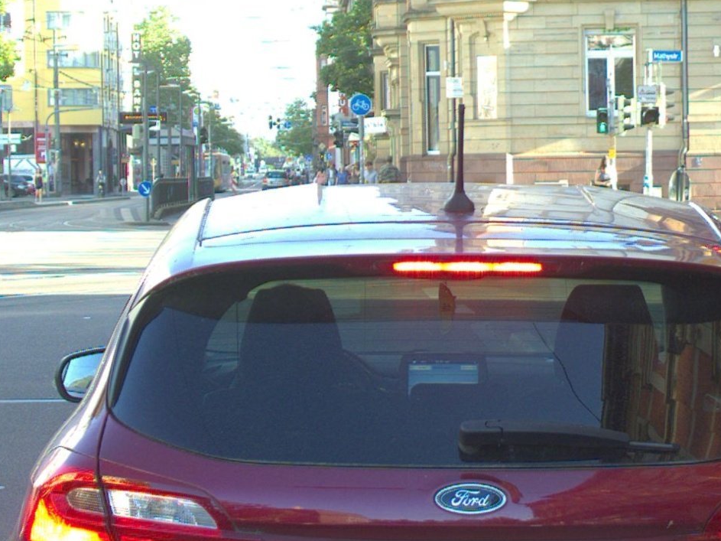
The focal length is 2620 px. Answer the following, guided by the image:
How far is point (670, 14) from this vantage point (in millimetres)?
62196

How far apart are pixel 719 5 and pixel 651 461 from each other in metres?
58.6

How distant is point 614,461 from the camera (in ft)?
13.7

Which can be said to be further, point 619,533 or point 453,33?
point 453,33

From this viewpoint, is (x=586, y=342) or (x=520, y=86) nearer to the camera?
(x=586, y=342)

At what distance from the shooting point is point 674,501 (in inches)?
164

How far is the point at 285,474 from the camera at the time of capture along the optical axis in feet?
14.2

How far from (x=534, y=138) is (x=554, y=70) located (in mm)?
1690

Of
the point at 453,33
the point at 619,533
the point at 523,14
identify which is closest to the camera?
the point at 619,533

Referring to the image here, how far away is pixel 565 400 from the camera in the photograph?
4.20 meters

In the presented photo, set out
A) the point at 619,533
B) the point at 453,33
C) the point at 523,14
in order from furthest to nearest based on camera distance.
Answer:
1. the point at 453,33
2. the point at 523,14
3. the point at 619,533

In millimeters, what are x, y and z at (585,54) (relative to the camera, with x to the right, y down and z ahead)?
(5379, -5130, 62532)

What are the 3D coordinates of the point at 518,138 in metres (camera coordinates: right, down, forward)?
(3.80, -3.13, 62.86)

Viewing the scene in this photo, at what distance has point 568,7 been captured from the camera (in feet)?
205

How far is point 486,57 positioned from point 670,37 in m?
4.51

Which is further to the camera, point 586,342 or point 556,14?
point 556,14

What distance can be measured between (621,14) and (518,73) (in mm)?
2848

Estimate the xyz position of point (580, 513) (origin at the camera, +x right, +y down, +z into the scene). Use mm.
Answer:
(349, 383, 4160)

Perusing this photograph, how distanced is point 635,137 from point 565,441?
186ft

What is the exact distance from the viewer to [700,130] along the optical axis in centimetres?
6227

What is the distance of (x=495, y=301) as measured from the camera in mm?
4438

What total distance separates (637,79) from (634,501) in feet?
194

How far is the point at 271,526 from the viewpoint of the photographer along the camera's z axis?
13.7 ft
